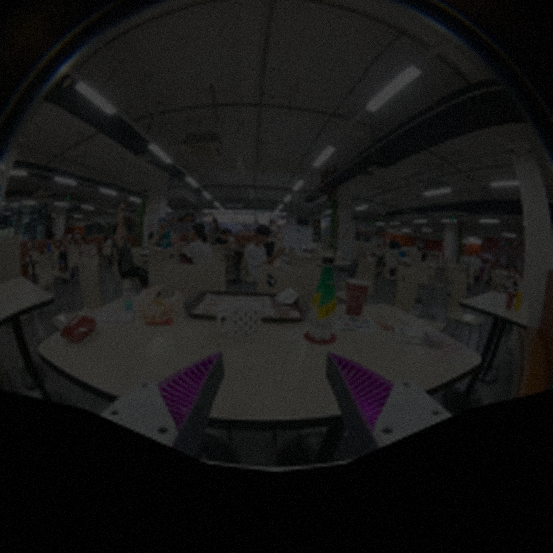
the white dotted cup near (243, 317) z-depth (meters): 0.5
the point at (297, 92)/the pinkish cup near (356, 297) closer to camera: pinkish cup near (356, 297)
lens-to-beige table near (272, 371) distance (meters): 0.4
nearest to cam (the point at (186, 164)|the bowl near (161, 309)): bowl near (161, 309)
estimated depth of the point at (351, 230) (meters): 6.8
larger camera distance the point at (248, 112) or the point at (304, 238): point at (304, 238)
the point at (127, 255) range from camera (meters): 2.4
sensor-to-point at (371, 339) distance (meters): 0.5
